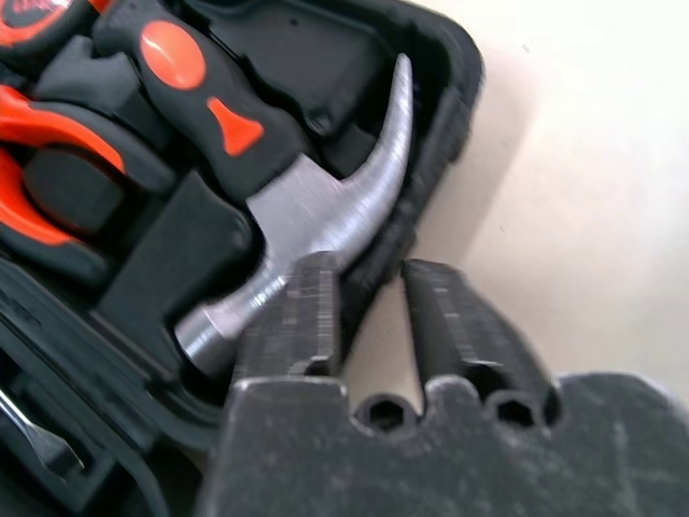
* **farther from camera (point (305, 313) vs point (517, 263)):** point (517, 263)
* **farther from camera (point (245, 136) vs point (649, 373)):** point (245, 136)
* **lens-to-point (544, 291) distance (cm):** 12.1
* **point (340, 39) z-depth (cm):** 13.9
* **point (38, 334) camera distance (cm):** 12.6
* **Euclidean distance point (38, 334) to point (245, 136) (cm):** 8.6
